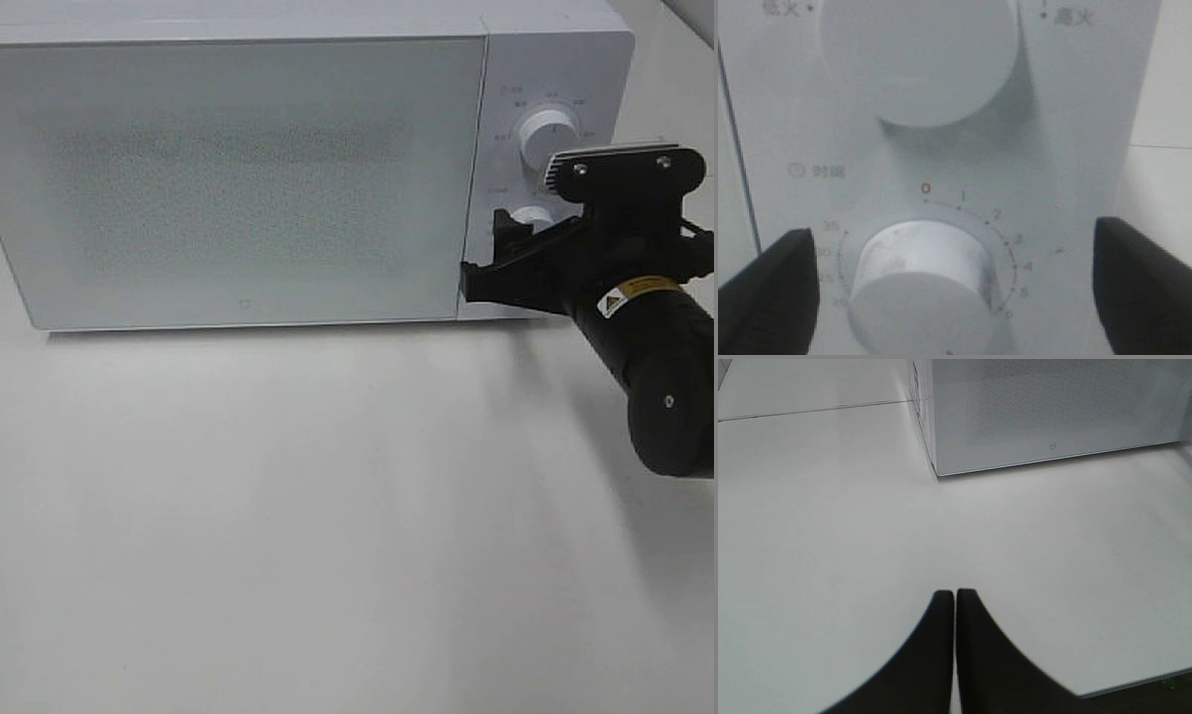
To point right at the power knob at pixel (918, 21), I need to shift 0.6 centimetres to the left and 5.6 centimetres up.
